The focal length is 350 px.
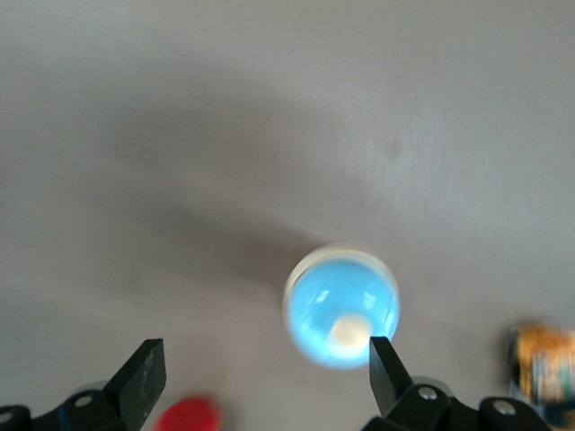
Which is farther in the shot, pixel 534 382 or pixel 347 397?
pixel 347 397

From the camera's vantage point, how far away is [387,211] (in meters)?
0.197

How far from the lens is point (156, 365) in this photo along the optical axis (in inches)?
5.52

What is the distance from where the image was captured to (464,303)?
0.209 metres

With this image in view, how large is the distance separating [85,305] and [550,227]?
28.1cm

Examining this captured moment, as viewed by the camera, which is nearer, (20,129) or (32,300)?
(20,129)

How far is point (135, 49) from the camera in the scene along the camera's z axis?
18.1 cm

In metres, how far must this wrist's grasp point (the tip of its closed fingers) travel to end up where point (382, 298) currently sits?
0.062

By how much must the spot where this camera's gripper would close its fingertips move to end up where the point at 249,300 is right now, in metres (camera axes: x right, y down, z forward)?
(-0.014, -0.009, 0.047)

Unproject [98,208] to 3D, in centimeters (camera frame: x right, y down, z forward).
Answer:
(-11.1, -0.5, 20.1)

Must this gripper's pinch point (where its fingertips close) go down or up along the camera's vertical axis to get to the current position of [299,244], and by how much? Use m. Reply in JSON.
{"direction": "up", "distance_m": 0.044}

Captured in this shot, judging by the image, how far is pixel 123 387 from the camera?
0.372 ft

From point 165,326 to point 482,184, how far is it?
0.206 metres

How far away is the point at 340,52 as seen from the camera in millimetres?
179

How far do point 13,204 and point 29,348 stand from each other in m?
0.095

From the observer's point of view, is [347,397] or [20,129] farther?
[347,397]

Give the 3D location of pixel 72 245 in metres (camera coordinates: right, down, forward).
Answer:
(-0.130, 0.017, 0.206)

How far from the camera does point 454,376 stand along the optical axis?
0.722ft

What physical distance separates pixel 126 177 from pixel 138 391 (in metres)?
0.118

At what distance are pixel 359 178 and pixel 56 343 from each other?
0.712 ft

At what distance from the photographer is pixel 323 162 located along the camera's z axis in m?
0.192

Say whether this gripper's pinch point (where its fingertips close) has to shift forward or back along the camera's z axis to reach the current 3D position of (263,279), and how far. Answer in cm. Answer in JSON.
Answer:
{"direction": "forward", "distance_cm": 4.4}

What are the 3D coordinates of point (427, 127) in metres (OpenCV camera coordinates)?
(0.074, -0.048, 0.187)

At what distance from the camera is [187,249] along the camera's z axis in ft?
0.672

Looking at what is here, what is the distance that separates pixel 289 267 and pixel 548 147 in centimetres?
15.7
